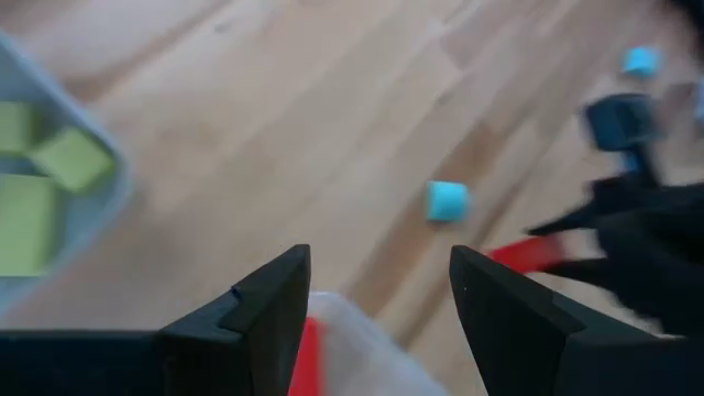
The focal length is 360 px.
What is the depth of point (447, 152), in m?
0.342
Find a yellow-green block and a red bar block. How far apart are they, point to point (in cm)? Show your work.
Yellow-green block: at (28, 191), depth ≈ 21.3 cm
Red bar block: at (309, 373), depth ≈ 25.5 cm
Offset across the image ≈ 21.0 cm
Depth offset = 25.5 - 21.3 = 4.2 cm
Distance = √(offset across the image² + depth offset²) = √(21.0² + 4.2²) = 21.4 cm
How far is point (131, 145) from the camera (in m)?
0.247
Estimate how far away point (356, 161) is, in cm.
30.8
